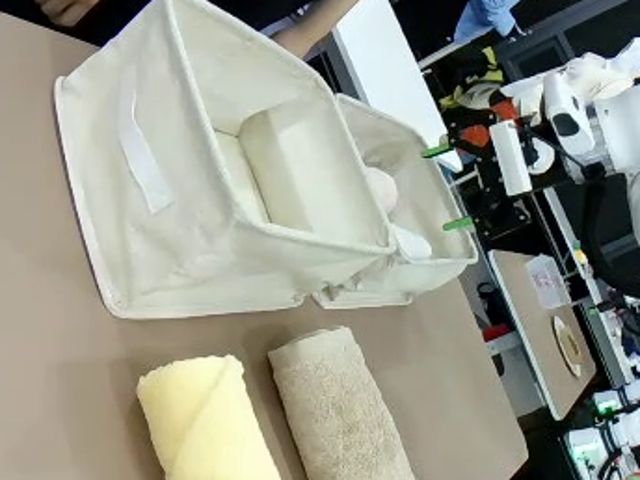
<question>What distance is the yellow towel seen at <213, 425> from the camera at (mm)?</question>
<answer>427 millimeters</answer>
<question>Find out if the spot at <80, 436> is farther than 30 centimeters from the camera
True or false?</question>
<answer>true</answer>
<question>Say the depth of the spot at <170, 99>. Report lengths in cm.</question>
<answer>47.0 centimeters</answer>
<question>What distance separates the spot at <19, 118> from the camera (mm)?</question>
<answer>489 millimeters</answer>
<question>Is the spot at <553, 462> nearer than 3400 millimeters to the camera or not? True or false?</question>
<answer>true</answer>
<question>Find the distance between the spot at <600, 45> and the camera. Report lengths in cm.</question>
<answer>398.5 centimeters</answer>
